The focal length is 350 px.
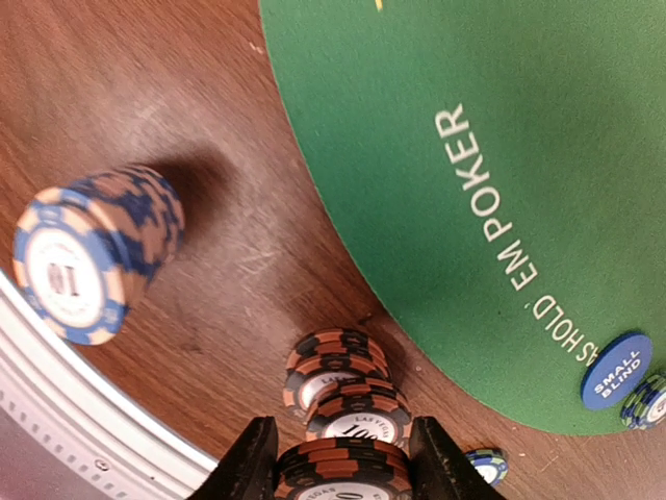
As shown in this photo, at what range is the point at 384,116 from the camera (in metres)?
0.102

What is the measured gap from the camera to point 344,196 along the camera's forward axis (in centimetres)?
11.0

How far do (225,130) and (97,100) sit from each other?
5.4 cm

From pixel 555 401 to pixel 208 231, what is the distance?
0.579 feet

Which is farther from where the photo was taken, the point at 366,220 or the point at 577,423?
the point at 577,423

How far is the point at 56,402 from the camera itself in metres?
0.149

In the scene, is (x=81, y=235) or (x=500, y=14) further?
(x=500, y=14)

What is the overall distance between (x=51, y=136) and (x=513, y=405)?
0.233 m

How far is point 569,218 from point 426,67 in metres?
0.075

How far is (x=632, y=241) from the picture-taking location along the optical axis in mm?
115

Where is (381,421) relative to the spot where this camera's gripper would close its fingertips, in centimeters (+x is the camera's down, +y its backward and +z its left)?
(0.6, -2.0, -1.3)

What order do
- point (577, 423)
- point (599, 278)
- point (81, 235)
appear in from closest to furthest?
point (81, 235)
point (599, 278)
point (577, 423)

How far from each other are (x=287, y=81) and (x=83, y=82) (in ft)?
0.261

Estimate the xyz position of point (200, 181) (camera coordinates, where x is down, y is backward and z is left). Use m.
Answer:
(-0.022, -0.111, 0.046)

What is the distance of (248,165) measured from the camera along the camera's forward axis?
0.109 meters

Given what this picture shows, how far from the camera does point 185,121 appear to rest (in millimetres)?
104

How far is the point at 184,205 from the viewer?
114mm

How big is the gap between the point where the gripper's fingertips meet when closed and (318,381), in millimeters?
30

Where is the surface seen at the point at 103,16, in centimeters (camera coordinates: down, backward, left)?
(-8.4, -8.9, 8.5)

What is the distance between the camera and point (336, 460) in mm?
77

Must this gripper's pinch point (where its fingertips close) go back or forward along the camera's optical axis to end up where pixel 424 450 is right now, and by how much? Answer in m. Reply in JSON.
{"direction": "back", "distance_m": 0.019}

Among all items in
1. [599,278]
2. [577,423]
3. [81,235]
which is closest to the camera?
[81,235]

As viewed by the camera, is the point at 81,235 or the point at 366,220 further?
the point at 366,220

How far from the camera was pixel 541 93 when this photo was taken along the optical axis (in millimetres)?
97

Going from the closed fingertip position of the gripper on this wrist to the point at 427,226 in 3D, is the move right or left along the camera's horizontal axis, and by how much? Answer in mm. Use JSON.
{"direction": "right", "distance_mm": 28}

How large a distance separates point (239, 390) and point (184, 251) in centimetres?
6.5

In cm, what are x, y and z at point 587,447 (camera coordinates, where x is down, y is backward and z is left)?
(12.9, -16.3, -16.1)
